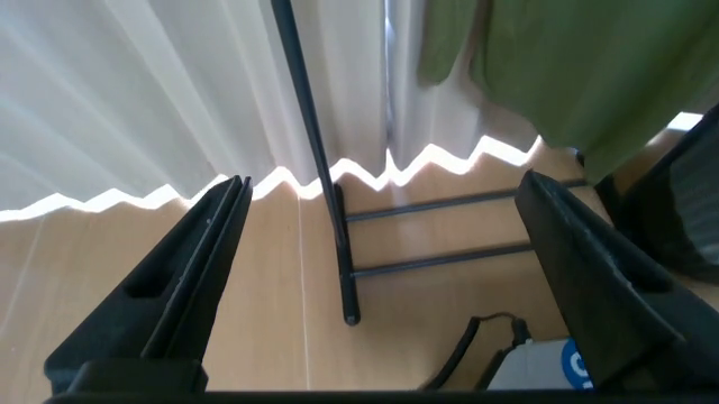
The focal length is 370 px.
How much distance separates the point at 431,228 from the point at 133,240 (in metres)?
0.871

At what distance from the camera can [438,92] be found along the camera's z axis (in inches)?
34.38

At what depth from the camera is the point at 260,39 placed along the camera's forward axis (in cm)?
66.3

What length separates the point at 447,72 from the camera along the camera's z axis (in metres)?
0.716

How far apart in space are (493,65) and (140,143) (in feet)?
2.600

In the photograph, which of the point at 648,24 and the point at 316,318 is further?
the point at 316,318

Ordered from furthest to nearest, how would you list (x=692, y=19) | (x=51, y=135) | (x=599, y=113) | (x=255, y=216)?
1. (x=255, y=216)
2. (x=51, y=135)
3. (x=599, y=113)
4. (x=692, y=19)

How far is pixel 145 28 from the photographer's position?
0.631 metres

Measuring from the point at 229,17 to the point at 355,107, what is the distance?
13.56 inches

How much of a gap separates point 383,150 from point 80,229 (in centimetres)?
94.5

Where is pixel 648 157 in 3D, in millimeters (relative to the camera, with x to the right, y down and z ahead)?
(800, -113, 981)

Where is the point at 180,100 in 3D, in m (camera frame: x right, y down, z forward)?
(-0.379, -0.217, 0.797)

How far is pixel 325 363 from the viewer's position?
0.873 meters

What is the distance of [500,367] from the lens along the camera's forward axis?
0.641m

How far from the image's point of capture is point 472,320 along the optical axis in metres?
0.882

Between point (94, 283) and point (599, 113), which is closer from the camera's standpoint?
point (599, 113)

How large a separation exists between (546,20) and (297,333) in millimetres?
823

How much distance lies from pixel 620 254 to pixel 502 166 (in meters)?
1.035

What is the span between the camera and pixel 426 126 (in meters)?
0.983

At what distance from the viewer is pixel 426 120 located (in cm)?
96.0

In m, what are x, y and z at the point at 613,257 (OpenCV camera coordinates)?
(0.084, 0.019, 0.117)

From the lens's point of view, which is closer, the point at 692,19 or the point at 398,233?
the point at 692,19

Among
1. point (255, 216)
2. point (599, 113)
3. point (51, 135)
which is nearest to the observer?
point (599, 113)
